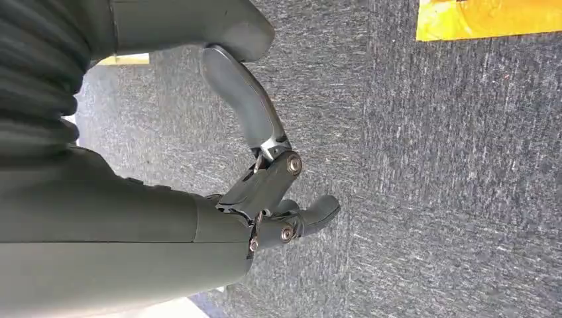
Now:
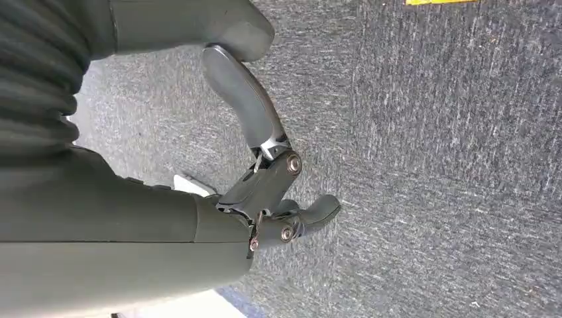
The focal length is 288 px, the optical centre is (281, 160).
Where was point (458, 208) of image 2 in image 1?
[478, 245]
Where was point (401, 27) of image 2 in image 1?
[412, 62]
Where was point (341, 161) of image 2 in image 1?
[353, 193]
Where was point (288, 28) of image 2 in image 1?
[298, 62]
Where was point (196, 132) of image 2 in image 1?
[204, 161]
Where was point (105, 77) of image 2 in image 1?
[116, 106]
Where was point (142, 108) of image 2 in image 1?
[151, 137]
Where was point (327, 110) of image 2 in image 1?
[338, 142]
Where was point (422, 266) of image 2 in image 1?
[441, 307]
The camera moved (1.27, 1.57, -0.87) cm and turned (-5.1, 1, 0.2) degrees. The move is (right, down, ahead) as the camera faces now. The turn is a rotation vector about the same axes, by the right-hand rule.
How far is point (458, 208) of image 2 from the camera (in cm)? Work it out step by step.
Match in image 1: (478, 245)
Lens distortion: small
With the camera's turn undone = (478, 245) rotated by (5.1, -1, -0.2) degrees = (467, 216)
Shift in x = 467 - 458 = 9 px, too small to triangulate
Estimated depth ≈ 55.0 cm
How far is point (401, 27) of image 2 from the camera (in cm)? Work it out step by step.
Match in image 1: (412, 62)
Lens distortion: small
With the camera's turn undone = (412, 62) rotated by (5.1, -1, -0.2) degrees = (410, 33)
Shift in x = 410 - 401 = 9 px, too small to triangulate
Estimated depth ≈ 53.0 cm
